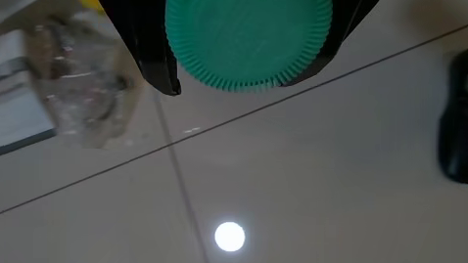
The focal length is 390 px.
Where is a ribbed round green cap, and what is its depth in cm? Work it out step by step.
Position in the image: (250, 5)
Edge pixels: (166, 2), (332, 2)
Span in the image = 332 - 166 = 166 px
Real span ~ 2.9 cm
Depth = focal length * real span / span in the image = 390 * 2.9 / 166 = 6.8 cm
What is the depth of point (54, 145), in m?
0.754
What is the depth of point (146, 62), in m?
0.083
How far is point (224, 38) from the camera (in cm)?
7.0
